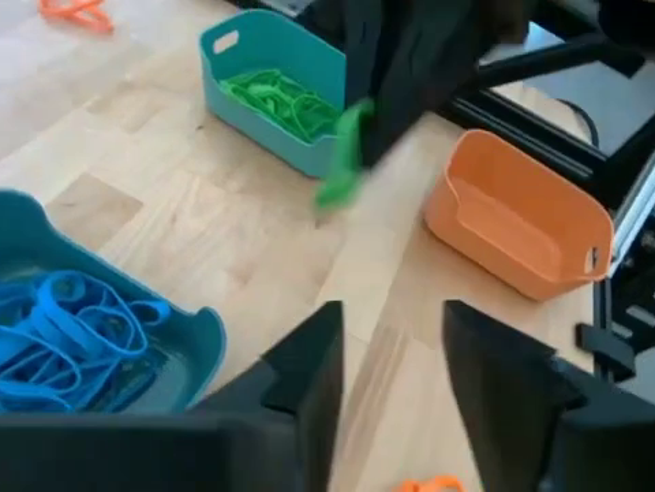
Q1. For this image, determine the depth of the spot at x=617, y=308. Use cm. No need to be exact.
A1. 58 centimeters.

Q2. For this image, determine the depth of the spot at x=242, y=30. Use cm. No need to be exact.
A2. 39 centimeters.

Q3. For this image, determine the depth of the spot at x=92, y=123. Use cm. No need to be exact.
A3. 35 centimeters.

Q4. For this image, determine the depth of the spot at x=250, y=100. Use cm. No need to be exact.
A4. 37 centimeters.

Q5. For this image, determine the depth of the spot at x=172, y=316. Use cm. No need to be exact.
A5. 24 centimeters.

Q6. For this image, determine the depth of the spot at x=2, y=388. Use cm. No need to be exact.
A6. 20 centimeters.

